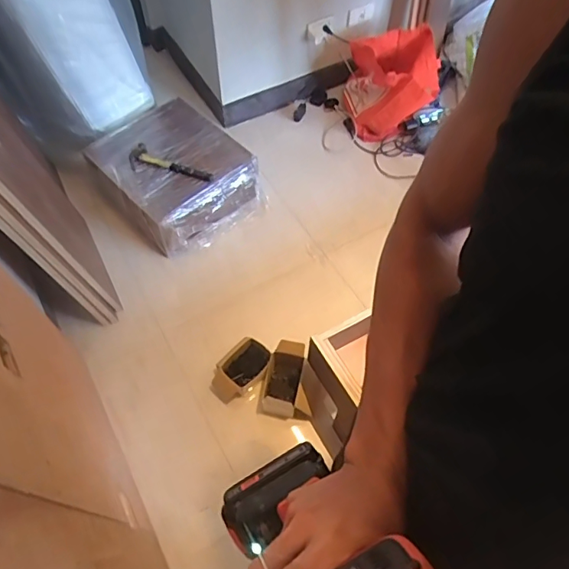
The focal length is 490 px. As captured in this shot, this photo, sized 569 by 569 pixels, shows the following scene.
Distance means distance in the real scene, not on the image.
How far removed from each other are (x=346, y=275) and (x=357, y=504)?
139.2 centimetres

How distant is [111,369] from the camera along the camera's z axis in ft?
4.944

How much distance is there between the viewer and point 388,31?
172.2 cm

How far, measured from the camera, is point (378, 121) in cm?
180.2

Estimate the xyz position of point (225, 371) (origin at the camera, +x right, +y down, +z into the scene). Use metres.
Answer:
(-0.171, 0.253, 1.417)

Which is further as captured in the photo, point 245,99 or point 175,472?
point 245,99

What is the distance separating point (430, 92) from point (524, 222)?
5.279 ft

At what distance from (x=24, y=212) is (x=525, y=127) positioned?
1148 mm

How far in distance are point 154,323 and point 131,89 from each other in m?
0.798

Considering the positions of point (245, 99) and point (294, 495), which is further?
point (245, 99)

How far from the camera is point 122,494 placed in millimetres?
1093

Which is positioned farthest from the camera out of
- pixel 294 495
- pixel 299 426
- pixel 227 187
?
pixel 227 187

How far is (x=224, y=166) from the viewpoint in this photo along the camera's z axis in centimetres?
163.4

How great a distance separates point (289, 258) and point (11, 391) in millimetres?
1213

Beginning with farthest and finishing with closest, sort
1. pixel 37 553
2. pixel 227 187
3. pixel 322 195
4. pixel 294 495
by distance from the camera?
pixel 322 195
pixel 227 187
pixel 37 553
pixel 294 495

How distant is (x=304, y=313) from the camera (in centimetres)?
170.0

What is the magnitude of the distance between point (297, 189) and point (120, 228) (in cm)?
65.2

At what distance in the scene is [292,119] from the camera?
1.954m

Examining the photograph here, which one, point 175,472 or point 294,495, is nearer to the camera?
point 294,495

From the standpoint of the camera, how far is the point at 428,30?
165.3 centimetres

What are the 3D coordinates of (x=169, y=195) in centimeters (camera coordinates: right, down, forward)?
(-37.2, -28.8, 157.5)

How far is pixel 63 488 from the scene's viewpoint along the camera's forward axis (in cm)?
75.6

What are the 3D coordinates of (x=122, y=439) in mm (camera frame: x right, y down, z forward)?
(-470, 449, 1407)
